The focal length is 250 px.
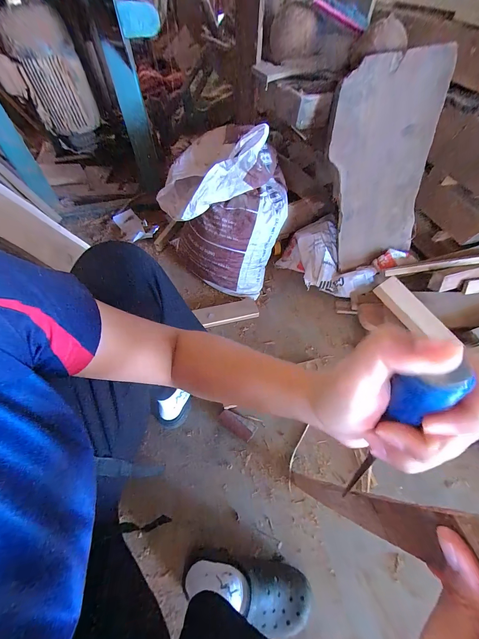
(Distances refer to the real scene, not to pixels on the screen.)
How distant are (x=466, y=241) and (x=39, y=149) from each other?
2074 mm

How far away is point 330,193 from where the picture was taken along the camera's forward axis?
33.99 inches

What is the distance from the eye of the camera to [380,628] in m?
0.475

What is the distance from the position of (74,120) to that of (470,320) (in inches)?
59.37

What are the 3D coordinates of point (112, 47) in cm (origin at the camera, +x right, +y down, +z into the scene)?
(-37.7, -80.5, 72.7)

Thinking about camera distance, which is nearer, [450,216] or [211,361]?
[211,361]

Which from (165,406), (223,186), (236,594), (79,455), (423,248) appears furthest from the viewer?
(423,248)

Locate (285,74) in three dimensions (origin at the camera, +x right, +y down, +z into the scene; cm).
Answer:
(11.7, -62.3, 62.4)

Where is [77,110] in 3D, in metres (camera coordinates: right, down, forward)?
(-0.589, -0.759, 0.889)

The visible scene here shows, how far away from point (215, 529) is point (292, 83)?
1132mm

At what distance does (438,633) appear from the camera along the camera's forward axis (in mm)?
121

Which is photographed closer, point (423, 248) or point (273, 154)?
point (273, 154)

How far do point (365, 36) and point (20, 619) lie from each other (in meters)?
1.125

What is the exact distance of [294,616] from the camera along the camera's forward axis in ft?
1.478

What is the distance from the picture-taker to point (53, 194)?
1009 mm

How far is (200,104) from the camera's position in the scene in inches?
55.81

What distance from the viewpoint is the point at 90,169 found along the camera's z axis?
1.167 metres

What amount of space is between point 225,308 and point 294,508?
59.0 centimetres

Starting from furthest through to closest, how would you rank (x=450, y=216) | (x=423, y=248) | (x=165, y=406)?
(x=423, y=248), (x=450, y=216), (x=165, y=406)

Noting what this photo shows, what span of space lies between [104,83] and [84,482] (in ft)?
4.330

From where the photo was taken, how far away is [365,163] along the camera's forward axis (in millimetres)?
680

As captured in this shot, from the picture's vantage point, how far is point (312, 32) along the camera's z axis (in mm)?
663

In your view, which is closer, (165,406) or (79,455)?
(79,455)
